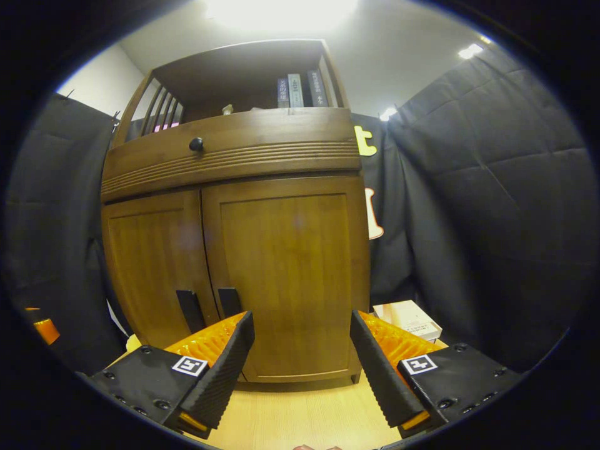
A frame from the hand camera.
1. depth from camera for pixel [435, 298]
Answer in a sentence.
That's 80.3 centimetres.
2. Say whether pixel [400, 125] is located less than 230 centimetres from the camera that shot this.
yes
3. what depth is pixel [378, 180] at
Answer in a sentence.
The camera is 112.4 centimetres from pixel [378, 180].
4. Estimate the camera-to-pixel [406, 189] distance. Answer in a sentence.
It's 108.7 centimetres away.
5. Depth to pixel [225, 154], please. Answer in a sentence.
I'd estimate 30.6 centimetres.
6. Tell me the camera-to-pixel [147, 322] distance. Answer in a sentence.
The depth is 29.9 centimetres.
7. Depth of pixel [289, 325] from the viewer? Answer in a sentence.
I'd estimate 32.3 centimetres.
